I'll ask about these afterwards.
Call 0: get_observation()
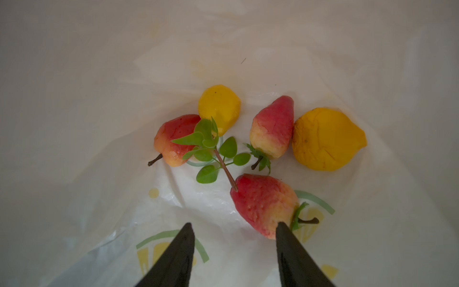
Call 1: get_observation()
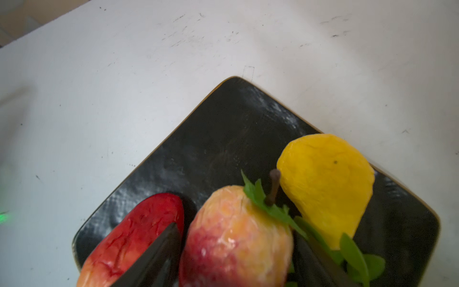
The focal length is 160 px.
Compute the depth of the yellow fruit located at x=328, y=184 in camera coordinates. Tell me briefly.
Around 3.5 in.

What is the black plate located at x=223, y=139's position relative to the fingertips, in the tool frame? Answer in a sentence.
Head 0.3 in left, 0.8 in up and 2.9 in forward.

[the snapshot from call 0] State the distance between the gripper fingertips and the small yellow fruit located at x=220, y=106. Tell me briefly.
Estimated at 5.7 in.

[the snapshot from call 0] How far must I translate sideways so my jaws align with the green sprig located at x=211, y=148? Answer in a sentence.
That's 1.0 in left.

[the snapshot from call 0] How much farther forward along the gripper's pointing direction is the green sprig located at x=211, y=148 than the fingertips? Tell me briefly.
4.3 in.

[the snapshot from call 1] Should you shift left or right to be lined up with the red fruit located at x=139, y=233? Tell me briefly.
From what I can see, left.

